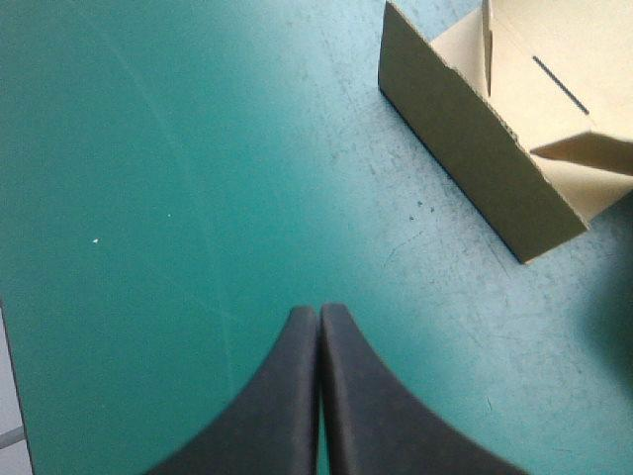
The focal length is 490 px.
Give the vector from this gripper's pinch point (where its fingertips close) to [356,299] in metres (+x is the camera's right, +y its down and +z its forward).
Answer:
(0.032, 0.033, 0.248)

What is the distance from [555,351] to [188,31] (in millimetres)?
394

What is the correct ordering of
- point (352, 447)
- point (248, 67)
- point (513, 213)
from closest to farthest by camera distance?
point (352, 447) → point (513, 213) → point (248, 67)

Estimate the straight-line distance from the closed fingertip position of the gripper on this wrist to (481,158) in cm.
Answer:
23.2

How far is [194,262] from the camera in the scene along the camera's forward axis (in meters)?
0.40

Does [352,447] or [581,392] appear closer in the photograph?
[352,447]

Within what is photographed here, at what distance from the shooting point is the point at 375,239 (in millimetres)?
373

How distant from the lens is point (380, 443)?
0.06 meters

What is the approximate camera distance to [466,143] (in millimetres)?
320

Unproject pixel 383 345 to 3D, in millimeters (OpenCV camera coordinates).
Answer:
(51, 97, 357)

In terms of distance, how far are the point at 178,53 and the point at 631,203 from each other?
380mm

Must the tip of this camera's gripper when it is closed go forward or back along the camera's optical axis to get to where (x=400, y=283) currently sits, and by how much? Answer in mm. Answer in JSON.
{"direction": "forward", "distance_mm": 243}

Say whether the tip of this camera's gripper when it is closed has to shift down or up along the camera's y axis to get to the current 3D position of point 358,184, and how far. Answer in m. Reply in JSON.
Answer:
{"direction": "up", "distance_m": 0.054}

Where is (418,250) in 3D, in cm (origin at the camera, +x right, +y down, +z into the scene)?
(7.9, 2.8, 36.5)

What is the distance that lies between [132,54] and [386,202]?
0.27 m

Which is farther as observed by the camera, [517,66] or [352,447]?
[517,66]

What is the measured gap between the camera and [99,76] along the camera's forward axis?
17.92 inches

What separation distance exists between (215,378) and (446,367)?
17.3cm

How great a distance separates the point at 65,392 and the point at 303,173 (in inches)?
10.34

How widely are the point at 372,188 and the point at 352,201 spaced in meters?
0.02

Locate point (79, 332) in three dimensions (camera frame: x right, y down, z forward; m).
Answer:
(-0.193, 0.100, 0.410)

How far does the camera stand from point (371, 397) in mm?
77

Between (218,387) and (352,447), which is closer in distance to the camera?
(352,447)

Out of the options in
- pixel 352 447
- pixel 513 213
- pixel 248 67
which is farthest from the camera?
pixel 248 67

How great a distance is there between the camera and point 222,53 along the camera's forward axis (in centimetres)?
43.2

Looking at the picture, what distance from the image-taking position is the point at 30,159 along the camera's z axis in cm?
45.4

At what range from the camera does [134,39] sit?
0.46 m
